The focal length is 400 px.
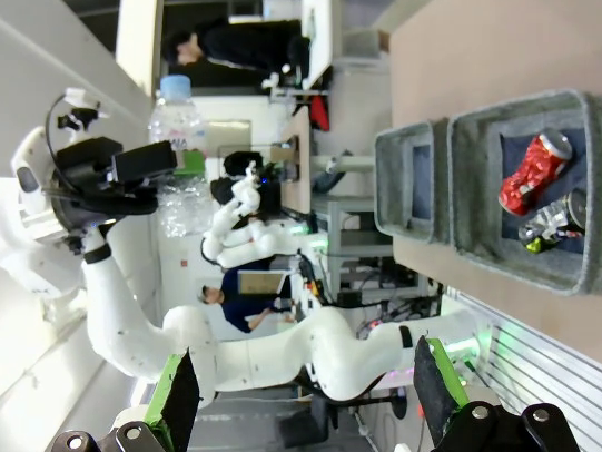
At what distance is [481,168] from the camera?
24.05 inches

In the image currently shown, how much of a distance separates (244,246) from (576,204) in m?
2.197

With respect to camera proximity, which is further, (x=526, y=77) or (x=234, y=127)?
(x=234, y=127)

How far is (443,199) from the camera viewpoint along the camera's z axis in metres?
0.665

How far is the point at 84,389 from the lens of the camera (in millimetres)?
2636

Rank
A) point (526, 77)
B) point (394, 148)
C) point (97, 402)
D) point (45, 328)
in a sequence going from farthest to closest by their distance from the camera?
1. point (97, 402)
2. point (45, 328)
3. point (394, 148)
4. point (526, 77)

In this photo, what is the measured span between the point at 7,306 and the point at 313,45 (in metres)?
2.145

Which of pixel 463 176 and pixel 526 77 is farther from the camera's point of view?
pixel 463 176

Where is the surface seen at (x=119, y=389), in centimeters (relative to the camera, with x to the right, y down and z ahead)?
(-173.6, 154.5, 341.4)

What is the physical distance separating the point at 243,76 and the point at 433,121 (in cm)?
558.8

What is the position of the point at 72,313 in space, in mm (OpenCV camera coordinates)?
(-1689, 631, 2643)

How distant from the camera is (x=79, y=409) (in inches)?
98.81

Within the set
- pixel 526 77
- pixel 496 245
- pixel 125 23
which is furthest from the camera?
pixel 125 23

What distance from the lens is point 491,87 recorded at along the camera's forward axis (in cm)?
60.0

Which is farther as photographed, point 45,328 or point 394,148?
point 45,328

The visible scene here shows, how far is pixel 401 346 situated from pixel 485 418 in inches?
32.19

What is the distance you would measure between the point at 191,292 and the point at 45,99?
374.1 cm

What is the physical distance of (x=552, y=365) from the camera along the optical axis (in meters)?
0.623

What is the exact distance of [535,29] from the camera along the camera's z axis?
0.468m

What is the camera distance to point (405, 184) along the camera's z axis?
0.935 metres

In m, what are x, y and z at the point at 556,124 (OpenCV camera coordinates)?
(0.336, -0.138, 0.451)

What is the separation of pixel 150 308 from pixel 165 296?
0.638m

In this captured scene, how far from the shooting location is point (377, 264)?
111.54 inches
